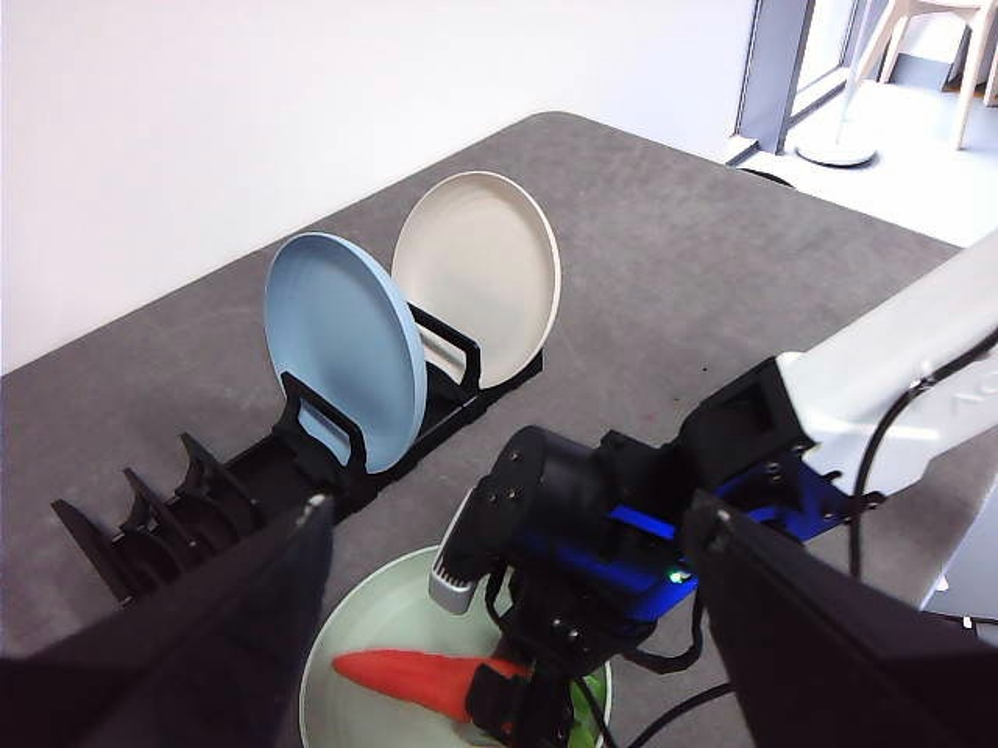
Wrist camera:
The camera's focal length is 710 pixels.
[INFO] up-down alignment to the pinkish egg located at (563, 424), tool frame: no pinkish egg in this image
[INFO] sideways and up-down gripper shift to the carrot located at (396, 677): left: 75 millimetres, down: 279 millimetres
